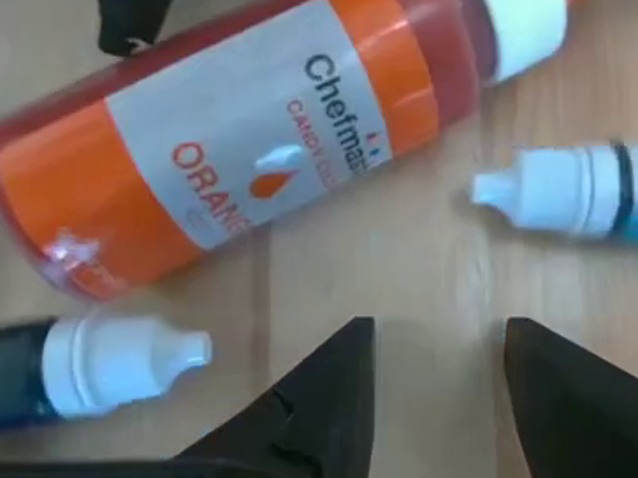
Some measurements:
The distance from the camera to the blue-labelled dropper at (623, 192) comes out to 9.7cm.
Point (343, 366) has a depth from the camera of 8.3cm.
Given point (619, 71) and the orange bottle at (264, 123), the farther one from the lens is point (619, 71).
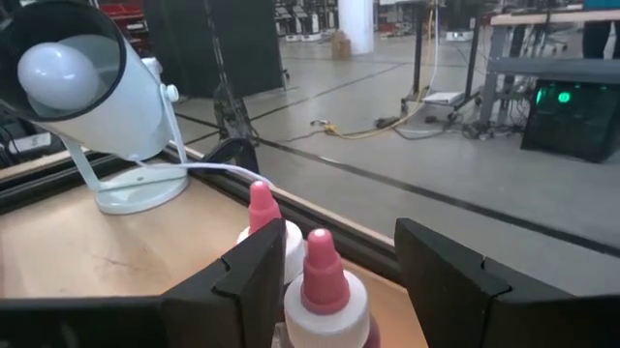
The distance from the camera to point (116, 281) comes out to 25.0cm.
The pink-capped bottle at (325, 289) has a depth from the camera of 9.1cm.
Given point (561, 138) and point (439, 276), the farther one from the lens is point (561, 138).
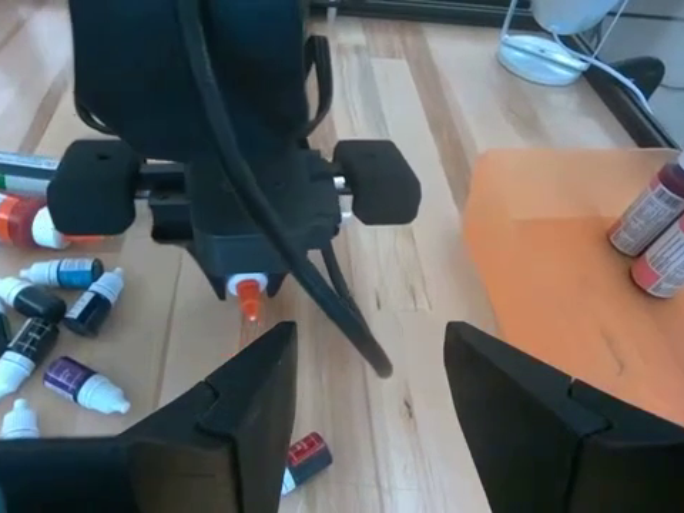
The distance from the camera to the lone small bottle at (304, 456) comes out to 23.6cm.
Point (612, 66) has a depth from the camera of 54.7cm.
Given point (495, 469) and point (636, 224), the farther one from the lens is point (636, 224).
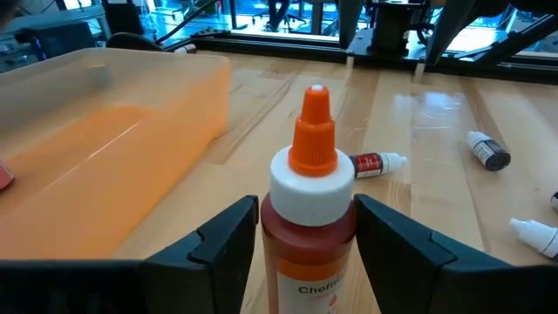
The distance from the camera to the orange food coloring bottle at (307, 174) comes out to 8.3cm.
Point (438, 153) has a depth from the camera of 25.8cm.
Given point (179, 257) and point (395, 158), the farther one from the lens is point (395, 158).
